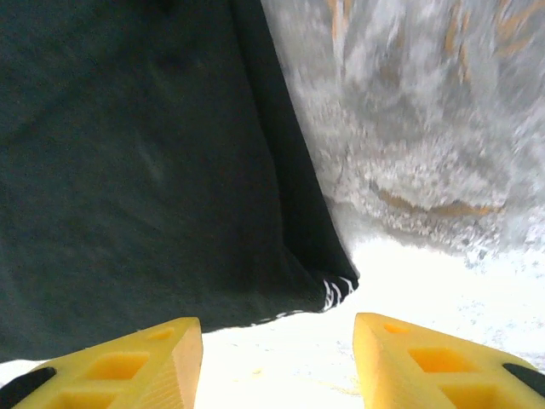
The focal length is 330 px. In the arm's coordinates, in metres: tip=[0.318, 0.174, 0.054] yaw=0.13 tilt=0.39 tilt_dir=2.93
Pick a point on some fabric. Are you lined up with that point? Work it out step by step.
Fabric: pixel (162, 199)
Spot straight below the gripper: (301, 287)
Gap right in the picture ≈ -0.055 m
Gap up in the picture ≈ 0.026 m
Picture right, in the arm's axes = (cos(yaw), sin(yaw)) = (cos(0.13), sin(0.13)) = (0.992, 0.130)
Picture up, in the arm's axes = (-sin(yaw), cos(yaw)) = (-0.130, 0.992)
Move = gap right × picture right + gap up × picture up = -0.055 × (0.992, 0.130) + 0.026 × (-0.130, 0.992) = (-0.058, 0.019) m
New position = tip + move = (0.318, 0.174) + (-0.058, 0.019) = (0.260, 0.193) m
Length of the move = √((-0.058)² + 0.019²) = 0.061 m
Lined up (within 0.02 m)? 0.061 ≥ 0.02, so no
